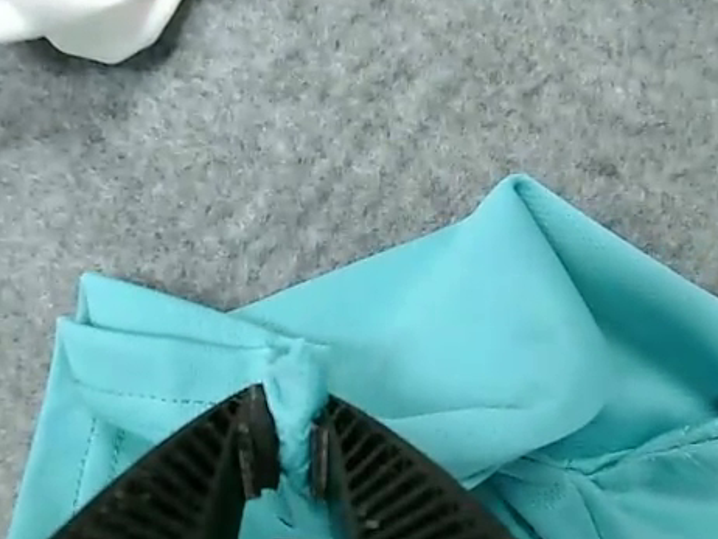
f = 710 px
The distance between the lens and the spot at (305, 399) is 127 millimetres.
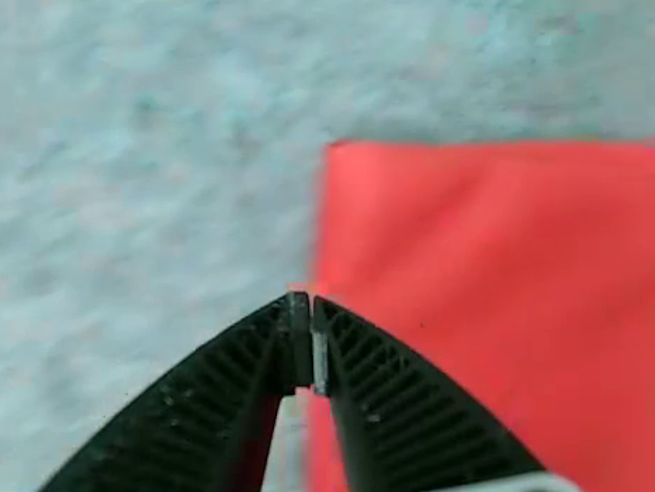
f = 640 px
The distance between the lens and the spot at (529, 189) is 181 millimetres.
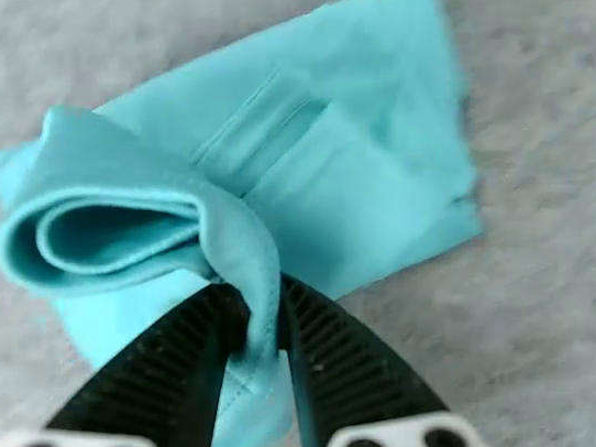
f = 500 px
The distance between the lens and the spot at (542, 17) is 220 millimetres.
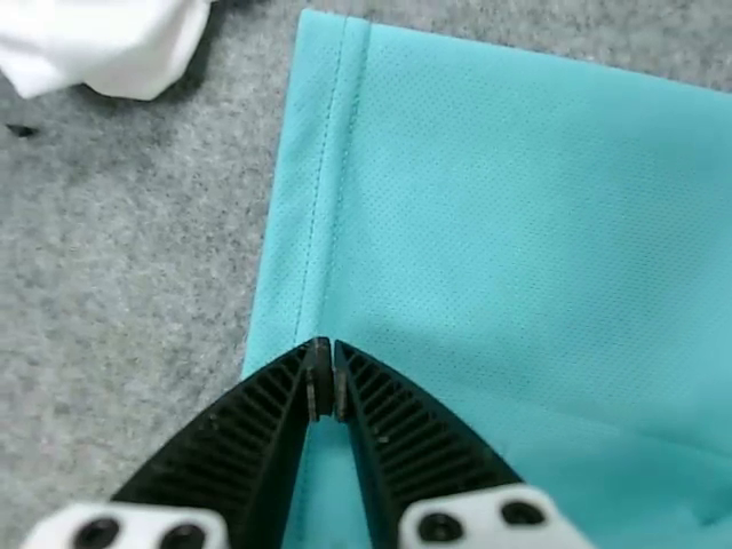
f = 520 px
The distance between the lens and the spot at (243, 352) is 149 millimetres.
